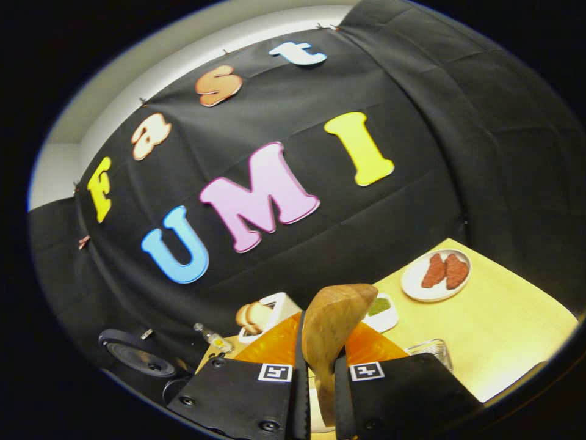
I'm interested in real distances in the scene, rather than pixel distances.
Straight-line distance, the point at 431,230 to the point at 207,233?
Close to 35.1 in.
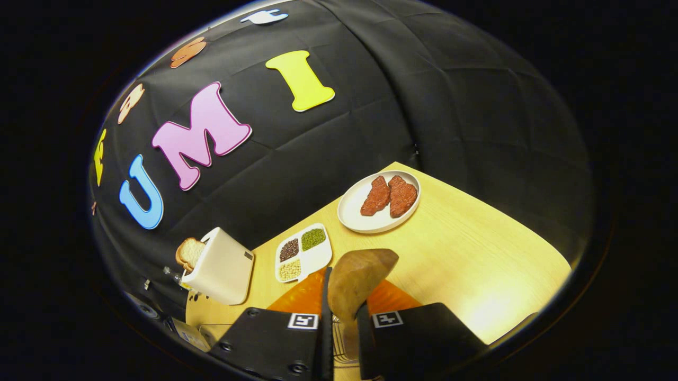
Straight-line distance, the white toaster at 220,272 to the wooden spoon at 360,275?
Close to 15.9 in.
